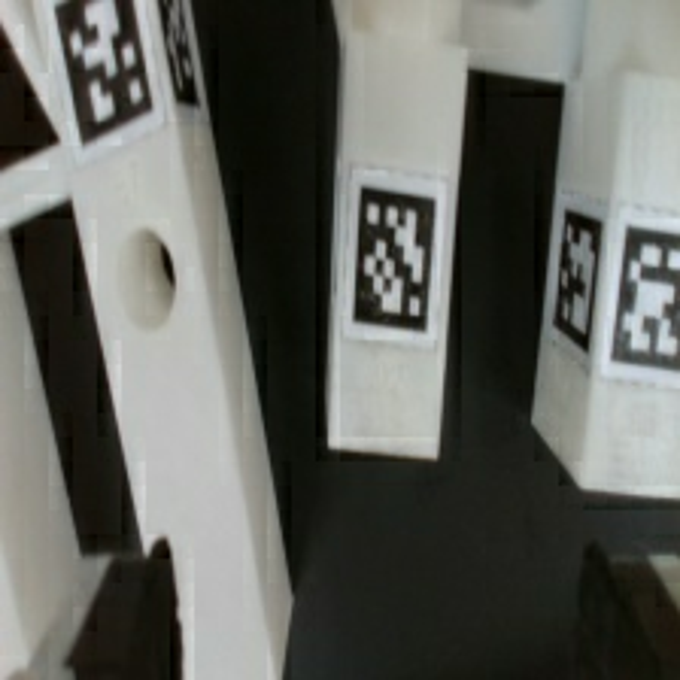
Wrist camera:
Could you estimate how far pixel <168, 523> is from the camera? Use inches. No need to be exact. Pixel <168, 523> appears at a camera distance of 5 in.
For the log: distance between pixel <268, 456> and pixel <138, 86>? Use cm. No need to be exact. The real-world distance between pixel <268, 456> and pixel <138, 86> is approximately 8 cm.
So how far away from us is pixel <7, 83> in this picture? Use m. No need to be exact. From the viewpoint of this photo, pixel <7, 83> is 0.15 m away.
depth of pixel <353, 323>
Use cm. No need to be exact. Measured from the camera, pixel <353, 323> is 13 cm away.
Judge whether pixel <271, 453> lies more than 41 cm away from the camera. no
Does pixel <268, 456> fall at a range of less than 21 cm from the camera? yes
